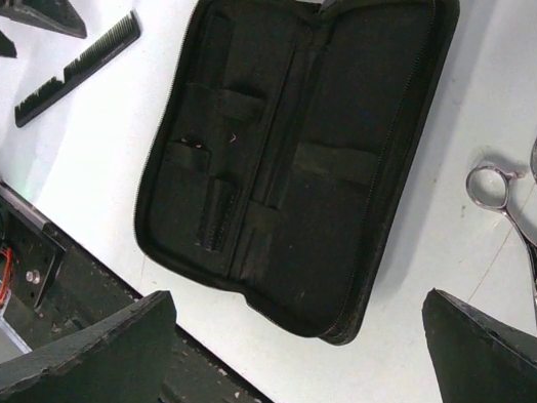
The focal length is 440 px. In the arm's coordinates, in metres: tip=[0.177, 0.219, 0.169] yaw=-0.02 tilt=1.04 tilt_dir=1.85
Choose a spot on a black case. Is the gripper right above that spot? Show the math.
Black case: at (285, 148)
Where the gripper would land: (405, 292)
Offset right in the picture ≈ -0.080 m
Offset up in the picture ≈ 0.102 m
Picture right, in the arm's axes = (cos(yaw), sin(yaw)) = (cos(-0.02), sin(-0.02)) = (1.000, -0.020)
Picture up, in the arm's axes = (-sin(yaw), cos(yaw)) = (0.020, 1.000)
Move = offset right × picture right + offset up × picture up = -0.080 × (1.000, -0.020) + 0.102 × (0.020, 1.000) = (-0.078, 0.104) m
Target = tip + move = (0.177, 0.219) + (-0.078, 0.104) = (0.099, 0.323) m
Length of the move = √((-0.078)² + 0.104²) = 0.130 m
Lined up (within 0.02 m)? 0.130 ≥ 0.02, so no
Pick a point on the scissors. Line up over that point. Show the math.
Scissors: at (490, 200)
Where the gripper would land: (405, 292)
Offset right in the picture ≈ 0.053 m
Offset up in the picture ≈ 0.056 m
Picture right, in the arm's axes = (cos(yaw), sin(yaw)) = (cos(-0.02), sin(-0.02)) = (1.000, -0.020)
Picture up, in the arm's axes = (-sin(yaw), cos(yaw)) = (0.020, 1.000)
Move = offset right × picture right + offset up × picture up = 0.053 × (1.000, -0.020) + 0.056 × (0.020, 1.000) = (0.054, 0.055) m
Target = tip + move = (0.177, 0.219) + (0.054, 0.055) = (0.231, 0.274) m
Length of the move = √(0.054² + 0.055²) = 0.077 m
Already lined up (within 0.02 m)? 0.077 ≥ 0.02, so no
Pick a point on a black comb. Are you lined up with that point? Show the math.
Black comb: at (122, 35)
Where the gripper would land: (405, 292)
Offset right in the picture ≈ -0.252 m
Offset up in the picture ≈ 0.232 m
Picture right, in the arm's axes = (cos(yaw), sin(yaw)) = (cos(-0.02), sin(-0.02)) = (1.000, -0.020)
Picture up, in the arm's axes = (-sin(yaw), cos(yaw)) = (0.020, 1.000)
Move = offset right × picture right + offset up × picture up = -0.252 × (1.000, -0.020) + 0.232 × (0.020, 1.000) = (-0.247, 0.237) m
Target = tip + move = (0.177, 0.219) + (-0.247, 0.237) = (-0.070, 0.456) m
Length of the move = √((-0.247)² + 0.237²) = 0.342 m
Lined up (within 0.02 m)? 0.342 ≥ 0.02, so no
